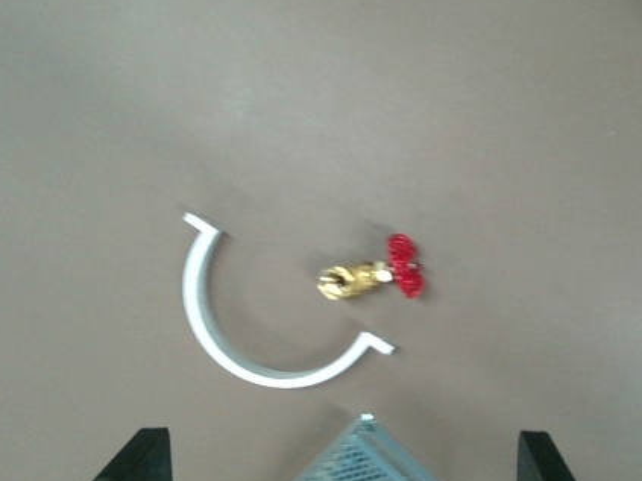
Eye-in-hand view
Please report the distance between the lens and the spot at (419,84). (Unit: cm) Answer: 47.8cm
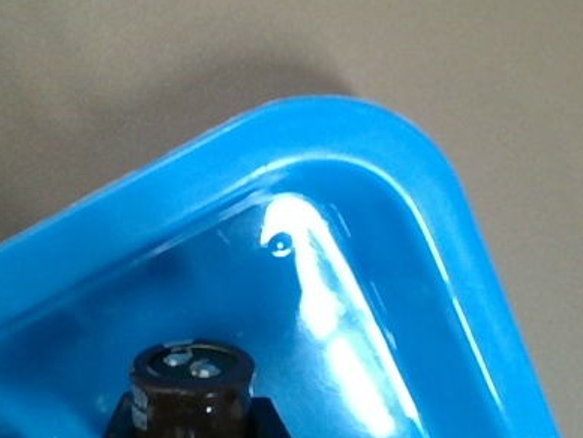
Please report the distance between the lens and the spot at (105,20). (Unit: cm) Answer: 13.3cm
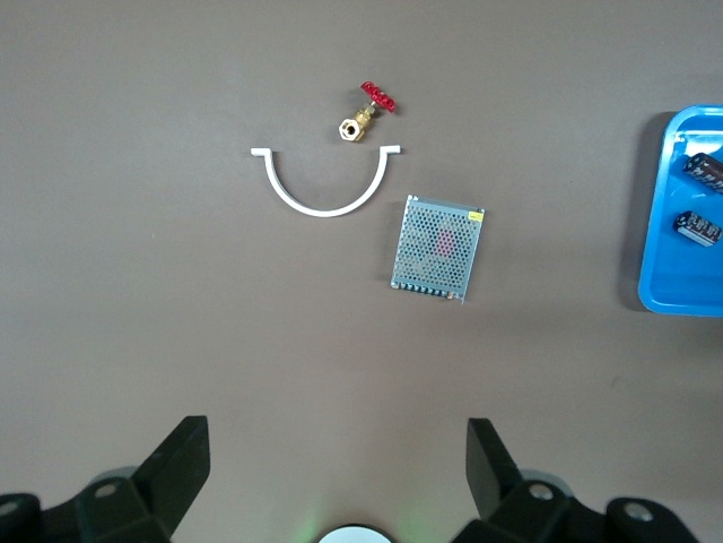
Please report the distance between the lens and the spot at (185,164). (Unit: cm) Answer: 61.3cm
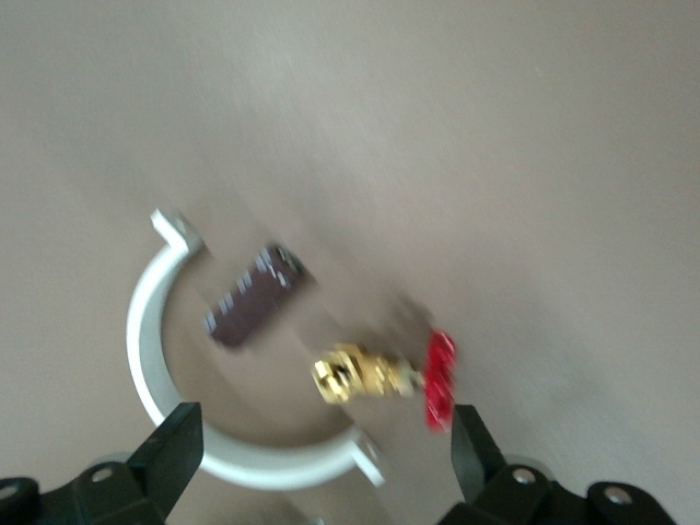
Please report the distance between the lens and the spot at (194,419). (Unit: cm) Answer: 14.3cm
